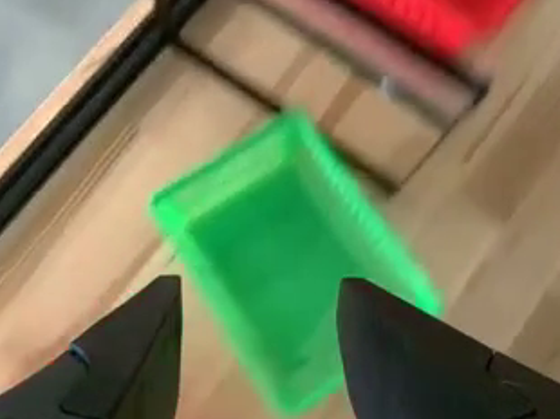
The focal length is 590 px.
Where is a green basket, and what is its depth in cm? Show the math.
Location: (295, 264)
Edge pixels: (211, 315), (376, 208)
Size in the image = √((376 − 211)² + (315 − 208)²) = 197 px
Physical size ≈ 12.6 cm
Depth = focal length × physical size / size in the image = 590 × 12.6 / 197 = 37.7 cm
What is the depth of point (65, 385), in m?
0.07
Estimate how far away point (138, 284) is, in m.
0.40
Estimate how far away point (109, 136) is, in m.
0.43
